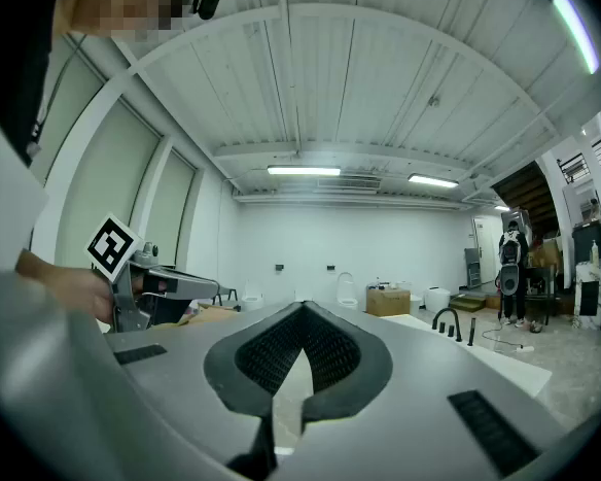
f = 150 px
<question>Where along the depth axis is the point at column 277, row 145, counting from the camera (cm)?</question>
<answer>208.5 cm</answer>
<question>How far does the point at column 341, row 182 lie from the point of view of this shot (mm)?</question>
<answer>2855 mm</answer>
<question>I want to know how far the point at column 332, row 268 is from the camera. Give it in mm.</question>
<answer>3396 mm</answer>
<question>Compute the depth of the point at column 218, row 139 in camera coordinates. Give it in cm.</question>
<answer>200.1 cm</answer>
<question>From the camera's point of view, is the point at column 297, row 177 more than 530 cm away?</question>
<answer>Nope</answer>
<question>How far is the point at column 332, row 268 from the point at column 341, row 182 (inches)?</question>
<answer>71.8 in</answer>
